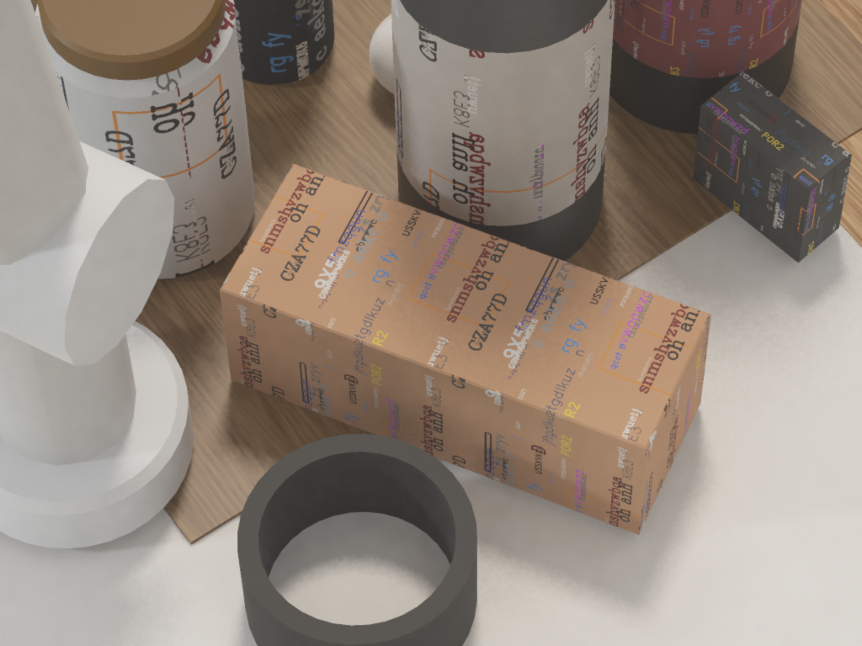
**Question:** what depth is the box at (771,166) at
(in feet)
**Answer:** 4.1 feet

**Question:** what depth is the surface at (398,225) at
(in feet)
**Answer:** 4.0 feet

**Question:** From where this photo was taken, how far away is the surface at (603,627) in feet?
**Answer:** 3.9 feet

**Question:** How far is the surface at (843,540) from me, looking through this camera in feet?
**Answer:** 4.0 feet

**Question:** What's the as-the-crow-flies distance from the surface at (748,108) to the box at (771,166) in feet?
**Answer:** 0.1 feet

**Question:** The surface at (359,314) to the surface at (348,189), how far in feet?
**Answer:** 0.2 feet

**Question:** how about the surface at (748,108), is it farther than 2 feet from the camera
Answer yes or no.
**Answer:** yes

